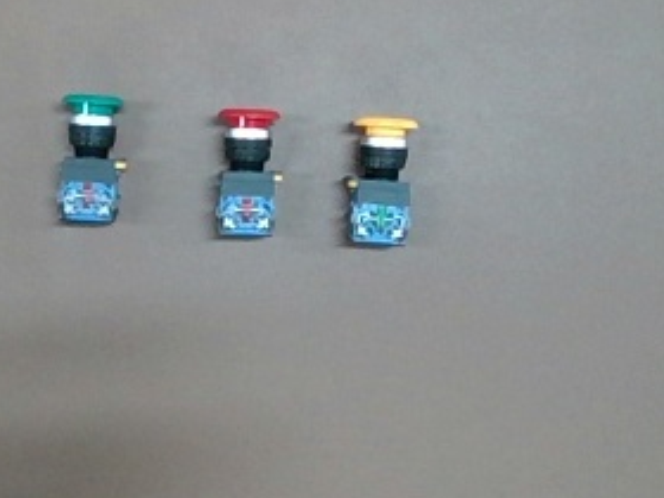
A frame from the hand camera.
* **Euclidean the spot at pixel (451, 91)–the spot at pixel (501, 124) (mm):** 38
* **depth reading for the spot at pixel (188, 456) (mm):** 583
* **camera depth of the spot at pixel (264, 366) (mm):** 587
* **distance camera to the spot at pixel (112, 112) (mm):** 548
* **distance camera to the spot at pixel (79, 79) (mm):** 564
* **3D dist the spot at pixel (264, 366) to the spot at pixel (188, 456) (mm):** 76
